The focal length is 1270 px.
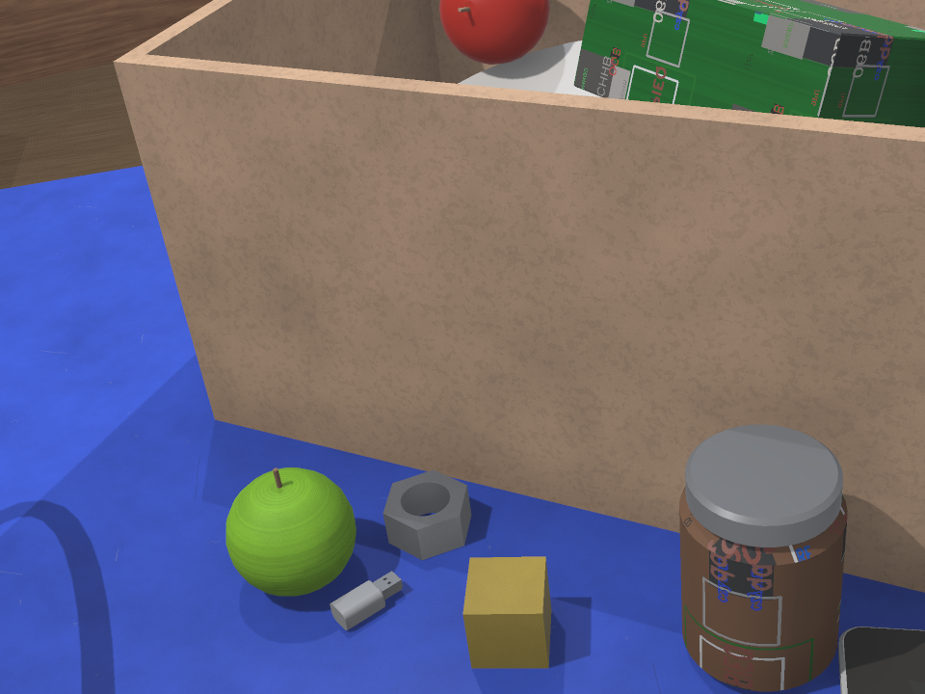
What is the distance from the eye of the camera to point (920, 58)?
559 mm

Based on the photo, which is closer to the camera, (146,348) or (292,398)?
(292,398)

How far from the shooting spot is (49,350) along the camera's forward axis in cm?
82.2

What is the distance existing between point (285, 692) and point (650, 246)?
0.253m

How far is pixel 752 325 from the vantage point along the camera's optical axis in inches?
20.97

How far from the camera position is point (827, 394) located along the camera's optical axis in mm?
535

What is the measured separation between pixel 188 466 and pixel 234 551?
0.127m

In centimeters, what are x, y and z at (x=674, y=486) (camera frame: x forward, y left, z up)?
(60.4, -10.1, -6.6)

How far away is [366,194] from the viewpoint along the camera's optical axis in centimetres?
58.9

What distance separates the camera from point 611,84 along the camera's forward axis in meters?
0.634

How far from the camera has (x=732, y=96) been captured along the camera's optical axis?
1.875 ft

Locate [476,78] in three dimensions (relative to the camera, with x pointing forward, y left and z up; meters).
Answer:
(0.793, -0.009, 0.167)

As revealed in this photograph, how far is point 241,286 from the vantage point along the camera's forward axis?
664mm

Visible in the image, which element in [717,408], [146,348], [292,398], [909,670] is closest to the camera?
[909,670]

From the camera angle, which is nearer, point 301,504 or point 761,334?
point 761,334

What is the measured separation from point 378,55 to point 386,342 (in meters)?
0.251

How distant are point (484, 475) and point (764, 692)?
187 mm
